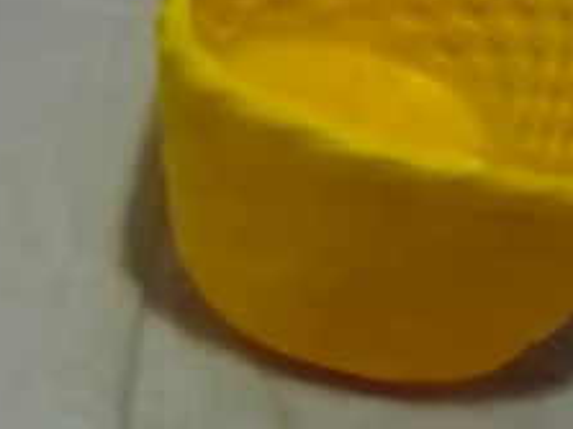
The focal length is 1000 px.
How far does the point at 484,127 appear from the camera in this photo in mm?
447

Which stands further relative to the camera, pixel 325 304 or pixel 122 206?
pixel 122 206

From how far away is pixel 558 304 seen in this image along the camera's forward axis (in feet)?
0.990

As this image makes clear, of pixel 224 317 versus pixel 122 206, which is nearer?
pixel 224 317

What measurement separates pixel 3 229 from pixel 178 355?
8.1 centimetres

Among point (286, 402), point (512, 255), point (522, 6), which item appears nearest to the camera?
point (512, 255)

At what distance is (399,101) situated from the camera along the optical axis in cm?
45.1

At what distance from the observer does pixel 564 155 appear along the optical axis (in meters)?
0.394

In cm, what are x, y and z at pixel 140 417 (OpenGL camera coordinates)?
(-4.6, -6.2, -30.5)

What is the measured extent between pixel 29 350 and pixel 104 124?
119 mm

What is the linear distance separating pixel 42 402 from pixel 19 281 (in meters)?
0.051

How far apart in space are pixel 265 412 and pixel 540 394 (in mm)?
102

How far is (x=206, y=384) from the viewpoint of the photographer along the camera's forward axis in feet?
1.050

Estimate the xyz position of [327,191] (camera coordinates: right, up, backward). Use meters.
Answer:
(0.011, 0.006, -0.262)

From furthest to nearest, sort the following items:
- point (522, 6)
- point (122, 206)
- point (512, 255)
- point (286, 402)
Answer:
point (522, 6)
point (122, 206)
point (286, 402)
point (512, 255)

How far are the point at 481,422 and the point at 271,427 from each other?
2.91 inches

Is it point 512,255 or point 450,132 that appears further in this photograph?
point 450,132

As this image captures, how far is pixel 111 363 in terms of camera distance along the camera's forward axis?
1.041 feet

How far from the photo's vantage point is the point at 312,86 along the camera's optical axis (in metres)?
0.443

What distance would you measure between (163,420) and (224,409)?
21 millimetres

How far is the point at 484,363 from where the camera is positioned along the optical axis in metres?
0.325

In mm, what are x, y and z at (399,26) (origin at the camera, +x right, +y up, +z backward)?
(51, 88, -459)

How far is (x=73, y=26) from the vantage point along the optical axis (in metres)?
0.446
